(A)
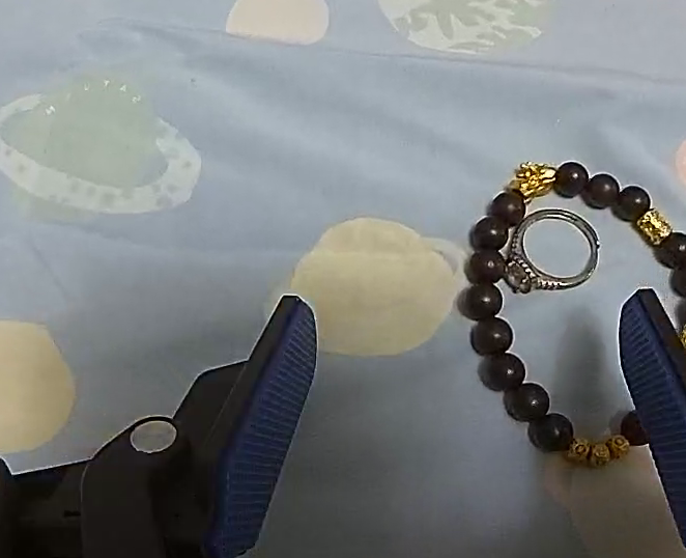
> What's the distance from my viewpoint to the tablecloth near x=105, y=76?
From the lens, the tablecloth near x=105, y=76 is about 167 mm away.
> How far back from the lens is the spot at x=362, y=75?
The spot at x=362, y=75 appears at a camera distance of 161 mm.
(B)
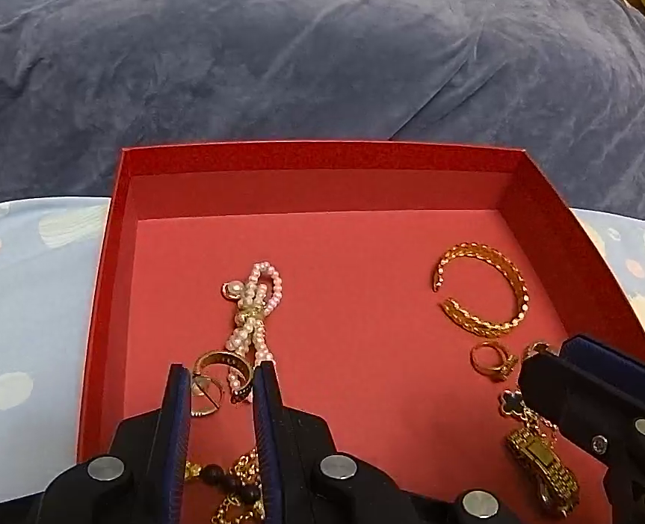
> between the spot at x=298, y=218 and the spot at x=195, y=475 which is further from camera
Comparing how far the spot at x=298, y=218 and the spot at x=195, y=475 are from the camera, the farther is the spot at x=298, y=218.
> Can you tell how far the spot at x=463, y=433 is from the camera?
The spot at x=463, y=433 is at a depth of 192 mm.
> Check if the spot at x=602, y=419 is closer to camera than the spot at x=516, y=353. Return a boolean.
true
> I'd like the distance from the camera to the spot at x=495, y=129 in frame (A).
The camera sees the spot at x=495, y=129 in frame (A) at a depth of 152 mm.
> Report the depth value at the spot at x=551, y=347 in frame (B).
Measured from the camera, the spot at x=551, y=347 in frame (B) is 229 mm away.
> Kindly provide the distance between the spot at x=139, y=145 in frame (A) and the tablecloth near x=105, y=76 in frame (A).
As the crow flies, the spot at x=139, y=145 in frame (A) to the tablecloth near x=105, y=76 in frame (A) is 28 mm.
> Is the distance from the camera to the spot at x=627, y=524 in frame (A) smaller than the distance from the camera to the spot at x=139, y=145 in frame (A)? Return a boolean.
true
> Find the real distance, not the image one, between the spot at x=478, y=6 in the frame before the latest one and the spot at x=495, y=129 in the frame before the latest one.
The spot at x=478, y=6 in the frame before the latest one and the spot at x=495, y=129 in the frame before the latest one are 42 mm apart.
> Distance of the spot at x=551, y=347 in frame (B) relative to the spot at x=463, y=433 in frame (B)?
Between the spot at x=463, y=433 in frame (B) and the spot at x=551, y=347 in frame (B), the distance is 78 mm.
